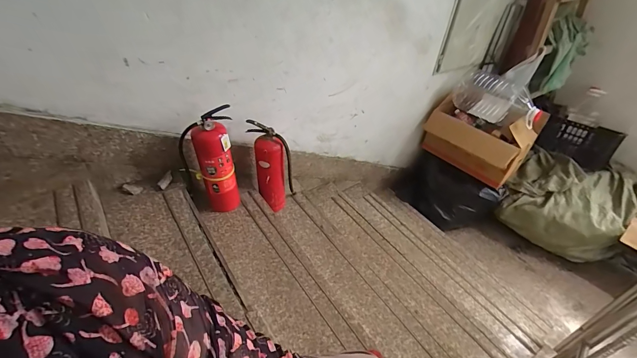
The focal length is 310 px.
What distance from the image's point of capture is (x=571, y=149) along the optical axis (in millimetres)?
2264

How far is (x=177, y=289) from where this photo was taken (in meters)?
0.24

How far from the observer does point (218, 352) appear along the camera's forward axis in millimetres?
237

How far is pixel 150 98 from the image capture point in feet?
3.44

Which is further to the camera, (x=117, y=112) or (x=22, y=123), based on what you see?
(x=117, y=112)

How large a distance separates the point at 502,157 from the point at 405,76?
29.90 inches

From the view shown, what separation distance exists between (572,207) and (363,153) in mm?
1382

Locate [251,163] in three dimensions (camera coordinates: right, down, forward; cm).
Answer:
(-32.1, -7.7, 149.8)

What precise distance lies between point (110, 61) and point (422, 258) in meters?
1.66

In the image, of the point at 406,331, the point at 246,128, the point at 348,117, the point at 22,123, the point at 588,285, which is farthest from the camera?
the point at 588,285

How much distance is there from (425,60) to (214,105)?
133.5 centimetres

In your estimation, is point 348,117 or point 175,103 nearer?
point 175,103

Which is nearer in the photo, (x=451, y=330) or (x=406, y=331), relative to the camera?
(x=406, y=331)

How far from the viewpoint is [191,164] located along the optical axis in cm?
128.2

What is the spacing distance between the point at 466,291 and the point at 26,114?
190.9 centimetres

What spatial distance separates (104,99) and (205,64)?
332mm

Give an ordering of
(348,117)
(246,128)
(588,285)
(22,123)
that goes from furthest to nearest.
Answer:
(588,285) → (348,117) → (246,128) → (22,123)

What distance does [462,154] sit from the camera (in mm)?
2028

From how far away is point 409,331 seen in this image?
1165 mm

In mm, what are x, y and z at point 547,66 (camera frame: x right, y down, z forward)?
(1506, -743, 2058)

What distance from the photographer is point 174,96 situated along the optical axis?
1.09 meters

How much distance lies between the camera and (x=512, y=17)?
6.760 ft

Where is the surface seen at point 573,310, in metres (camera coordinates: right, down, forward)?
(1.590, 0.818, 1.954)
